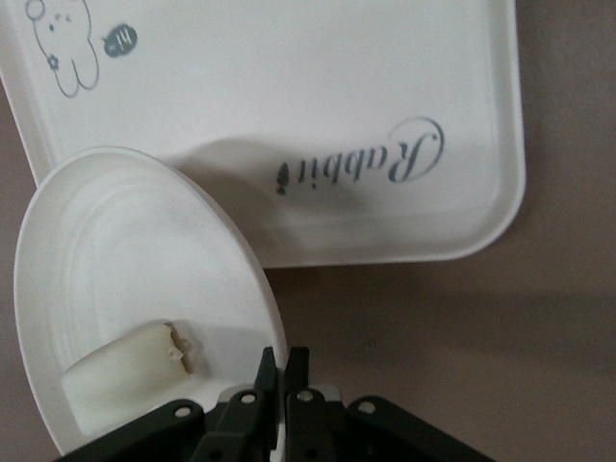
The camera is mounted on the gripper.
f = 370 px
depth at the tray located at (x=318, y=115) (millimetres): 182
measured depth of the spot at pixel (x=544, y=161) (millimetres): 153
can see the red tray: Nope.
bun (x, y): (x=126, y=370)
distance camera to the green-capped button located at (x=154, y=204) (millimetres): Not in view.
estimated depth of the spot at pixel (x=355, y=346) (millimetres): 211
